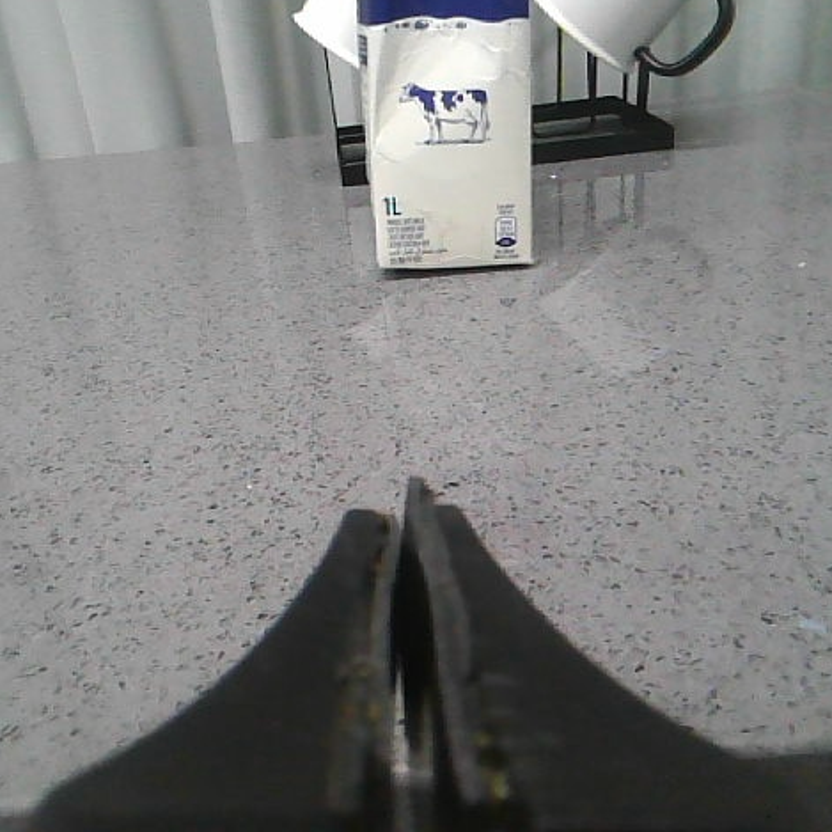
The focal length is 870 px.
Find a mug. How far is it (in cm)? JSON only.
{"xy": [614, 16], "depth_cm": 53.3}
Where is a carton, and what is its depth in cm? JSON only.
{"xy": [444, 43], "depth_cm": 37.3}
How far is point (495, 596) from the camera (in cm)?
9.1
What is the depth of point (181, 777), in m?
0.059
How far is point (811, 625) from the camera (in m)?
0.199
